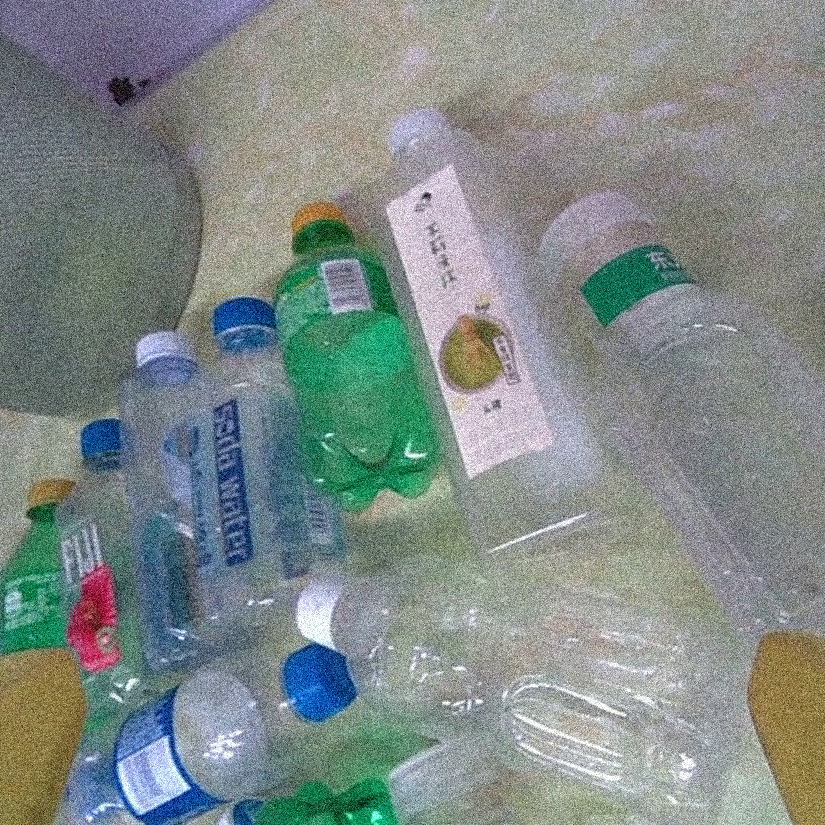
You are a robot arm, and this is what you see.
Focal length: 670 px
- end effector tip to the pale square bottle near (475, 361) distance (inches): 6.2
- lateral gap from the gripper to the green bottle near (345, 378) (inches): left by 1.0
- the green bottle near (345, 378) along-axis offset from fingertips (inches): 7.2
